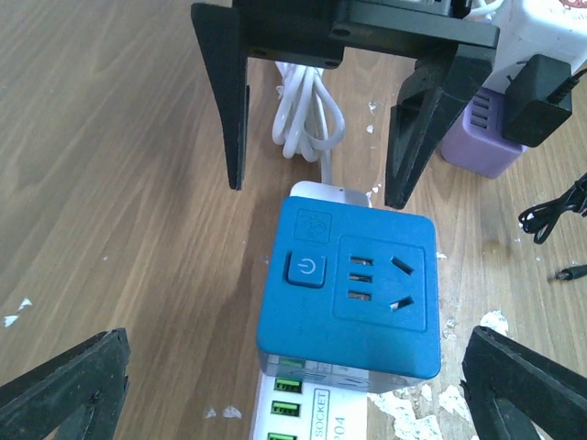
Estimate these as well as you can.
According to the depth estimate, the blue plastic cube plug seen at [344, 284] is 12 centimeters from the camera.
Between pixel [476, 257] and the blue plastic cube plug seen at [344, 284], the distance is 16 centimeters.
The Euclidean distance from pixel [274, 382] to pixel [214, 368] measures 4 centimeters.
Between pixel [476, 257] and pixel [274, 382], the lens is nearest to pixel [274, 382].
